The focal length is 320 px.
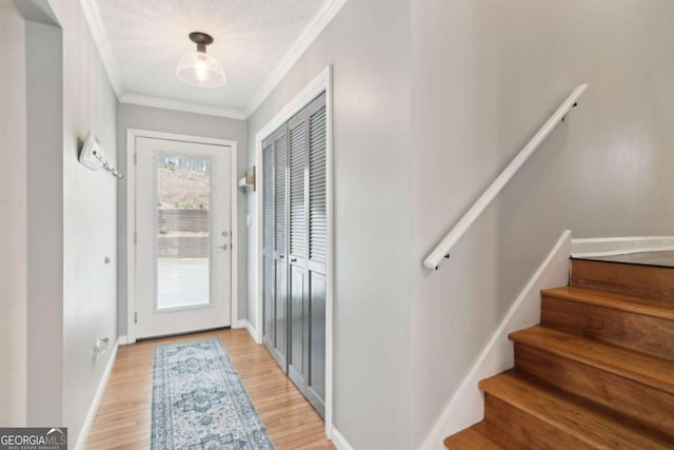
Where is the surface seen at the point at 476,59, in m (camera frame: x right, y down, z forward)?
(0.63, -0.74, 1.43)

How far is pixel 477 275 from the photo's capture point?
146cm

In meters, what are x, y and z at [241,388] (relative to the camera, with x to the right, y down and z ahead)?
(-0.72, 1.24, 2.42)

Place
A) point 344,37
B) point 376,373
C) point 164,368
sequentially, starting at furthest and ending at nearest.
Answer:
point 164,368
point 344,37
point 376,373

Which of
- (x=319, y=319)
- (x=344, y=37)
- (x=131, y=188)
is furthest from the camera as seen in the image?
(x=131, y=188)

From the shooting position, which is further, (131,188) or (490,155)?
(131,188)

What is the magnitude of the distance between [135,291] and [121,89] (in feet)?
6.68

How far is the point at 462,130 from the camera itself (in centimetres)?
139

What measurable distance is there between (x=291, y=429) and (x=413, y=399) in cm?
107

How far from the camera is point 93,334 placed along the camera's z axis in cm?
212

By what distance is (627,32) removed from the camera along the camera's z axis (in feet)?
6.68

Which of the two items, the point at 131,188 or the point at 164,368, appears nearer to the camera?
the point at 164,368

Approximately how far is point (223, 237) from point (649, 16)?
4.05 meters

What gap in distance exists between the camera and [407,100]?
4.20 ft

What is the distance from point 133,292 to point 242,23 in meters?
2.80

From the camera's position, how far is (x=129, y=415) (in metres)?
2.10

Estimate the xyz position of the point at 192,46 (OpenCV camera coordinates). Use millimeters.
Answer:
(-1092, -1342, 2402)

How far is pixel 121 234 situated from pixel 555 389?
147 inches

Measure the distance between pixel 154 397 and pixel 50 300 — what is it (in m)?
1.27

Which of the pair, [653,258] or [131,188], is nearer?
[653,258]

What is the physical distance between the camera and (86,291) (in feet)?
6.34

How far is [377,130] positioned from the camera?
1474 millimetres

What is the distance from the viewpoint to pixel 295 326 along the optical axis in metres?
2.48
